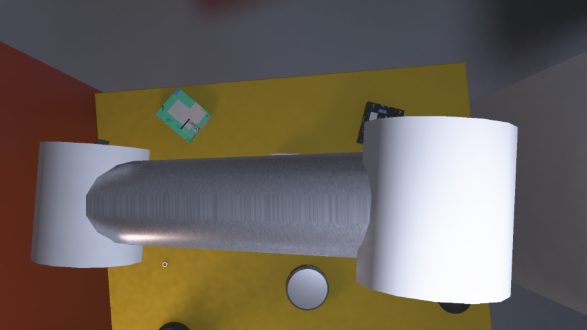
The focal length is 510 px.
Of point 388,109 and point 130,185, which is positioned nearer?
point 130,185

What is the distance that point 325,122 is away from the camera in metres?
1.034

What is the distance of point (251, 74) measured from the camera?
1.941m

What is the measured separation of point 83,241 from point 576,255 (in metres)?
1.134

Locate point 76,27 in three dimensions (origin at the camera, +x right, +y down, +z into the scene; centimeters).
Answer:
(-82.6, -52.4, 193.9)

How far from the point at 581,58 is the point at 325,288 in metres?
0.748

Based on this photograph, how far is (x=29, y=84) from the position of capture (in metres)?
0.764

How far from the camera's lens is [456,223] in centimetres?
31.8

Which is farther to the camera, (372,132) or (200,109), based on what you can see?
(200,109)

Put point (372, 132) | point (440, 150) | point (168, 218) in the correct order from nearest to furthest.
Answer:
point (440, 150) < point (372, 132) < point (168, 218)

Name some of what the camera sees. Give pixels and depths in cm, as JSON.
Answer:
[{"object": "can", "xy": [306, 287], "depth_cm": 98.7}, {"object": "box", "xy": [183, 115], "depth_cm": 100.3}]

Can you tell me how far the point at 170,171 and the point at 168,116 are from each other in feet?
1.905

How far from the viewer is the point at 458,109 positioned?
103.9cm

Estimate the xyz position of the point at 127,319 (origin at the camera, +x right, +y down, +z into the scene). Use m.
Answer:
(-0.332, 0.310, 1.015)

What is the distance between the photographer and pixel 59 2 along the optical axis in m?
1.942

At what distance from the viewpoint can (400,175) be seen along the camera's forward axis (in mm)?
331

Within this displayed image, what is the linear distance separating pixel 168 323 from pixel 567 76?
1032 millimetres

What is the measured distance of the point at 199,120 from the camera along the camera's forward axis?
100.3cm
